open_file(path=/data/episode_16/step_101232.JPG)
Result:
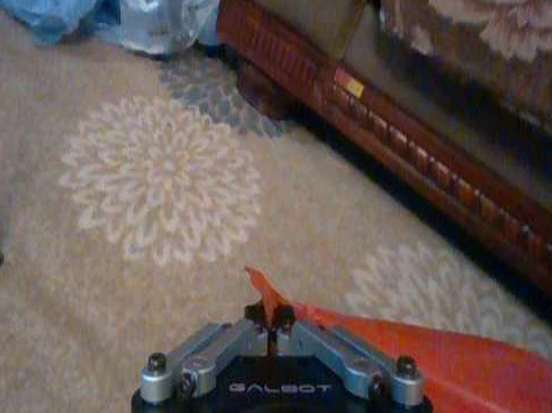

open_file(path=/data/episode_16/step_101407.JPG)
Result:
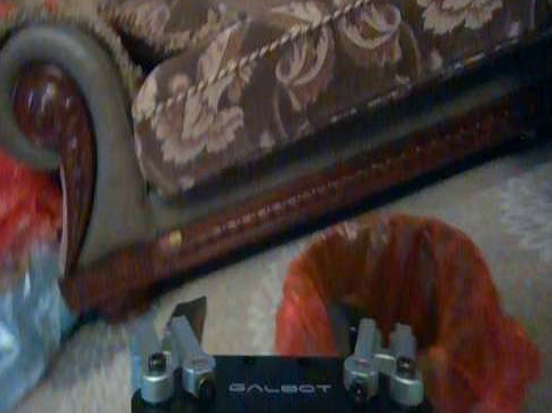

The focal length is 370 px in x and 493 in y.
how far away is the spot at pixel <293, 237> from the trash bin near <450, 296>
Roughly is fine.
660 millimeters
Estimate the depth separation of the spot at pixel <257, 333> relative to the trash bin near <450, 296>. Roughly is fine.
392 millimeters
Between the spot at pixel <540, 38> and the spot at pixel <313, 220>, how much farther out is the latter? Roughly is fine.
255 millimeters
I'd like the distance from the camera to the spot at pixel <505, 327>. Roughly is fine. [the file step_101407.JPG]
429 millimeters
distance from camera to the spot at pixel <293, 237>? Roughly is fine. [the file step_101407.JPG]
1087 millimeters
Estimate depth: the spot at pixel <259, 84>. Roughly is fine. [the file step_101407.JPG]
798 millimeters
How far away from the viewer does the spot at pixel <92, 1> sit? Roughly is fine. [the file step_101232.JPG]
703 millimeters
